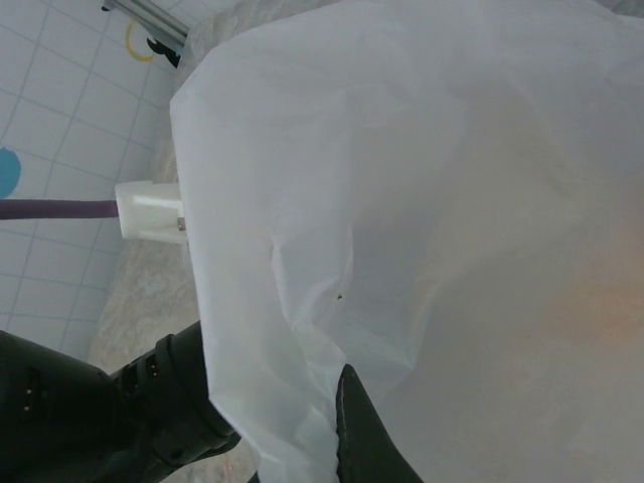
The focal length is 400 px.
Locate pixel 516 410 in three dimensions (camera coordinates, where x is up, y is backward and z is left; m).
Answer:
(-0.097, -0.226, -0.111)

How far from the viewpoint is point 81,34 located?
683 millimetres

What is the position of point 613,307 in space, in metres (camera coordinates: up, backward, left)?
(-0.036, -0.212, -0.156)

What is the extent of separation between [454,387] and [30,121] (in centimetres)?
75.5

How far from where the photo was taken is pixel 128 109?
2.463 feet

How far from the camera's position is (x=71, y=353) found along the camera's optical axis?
0.727 meters

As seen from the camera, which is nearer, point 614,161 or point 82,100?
point 614,161

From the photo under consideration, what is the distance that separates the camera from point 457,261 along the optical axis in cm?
25.5

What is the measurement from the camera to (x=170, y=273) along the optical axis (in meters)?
0.571

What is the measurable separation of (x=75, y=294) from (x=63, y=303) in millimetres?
24

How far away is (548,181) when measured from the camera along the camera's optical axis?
244 millimetres

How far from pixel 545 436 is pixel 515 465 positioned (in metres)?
0.024

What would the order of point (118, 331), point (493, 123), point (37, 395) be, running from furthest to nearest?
point (118, 331), point (493, 123), point (37, 395)

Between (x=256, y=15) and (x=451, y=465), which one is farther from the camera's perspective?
(x=256, y=15)

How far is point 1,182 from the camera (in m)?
0.628

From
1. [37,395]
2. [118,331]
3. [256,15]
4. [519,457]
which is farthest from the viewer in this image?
[118,331]

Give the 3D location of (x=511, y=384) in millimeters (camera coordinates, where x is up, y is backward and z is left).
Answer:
(-85, -232, -110)

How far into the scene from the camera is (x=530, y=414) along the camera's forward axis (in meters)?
0.222

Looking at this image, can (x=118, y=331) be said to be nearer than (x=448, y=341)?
No

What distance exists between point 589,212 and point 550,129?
5.7 centimetres

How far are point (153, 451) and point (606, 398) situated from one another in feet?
0.740

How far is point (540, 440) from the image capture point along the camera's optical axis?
0.215 meters

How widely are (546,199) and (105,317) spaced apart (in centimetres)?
70.8
